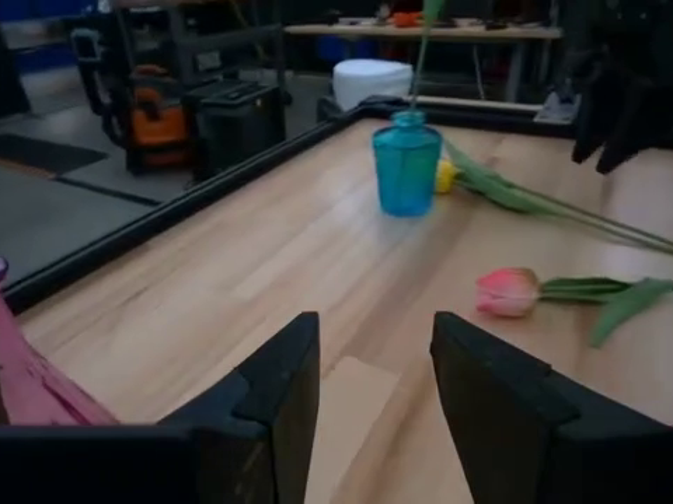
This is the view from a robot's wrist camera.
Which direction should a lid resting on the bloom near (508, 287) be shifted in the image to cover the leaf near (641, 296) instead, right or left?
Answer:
Right
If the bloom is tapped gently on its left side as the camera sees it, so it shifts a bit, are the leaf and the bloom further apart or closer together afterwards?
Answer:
Closer together
